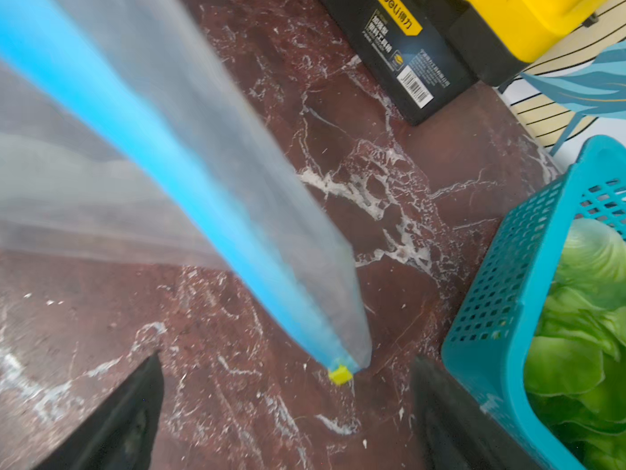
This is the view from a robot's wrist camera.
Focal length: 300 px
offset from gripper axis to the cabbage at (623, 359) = right: 8.8 in and down: 3.6 in
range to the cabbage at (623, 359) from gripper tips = 9.9 in
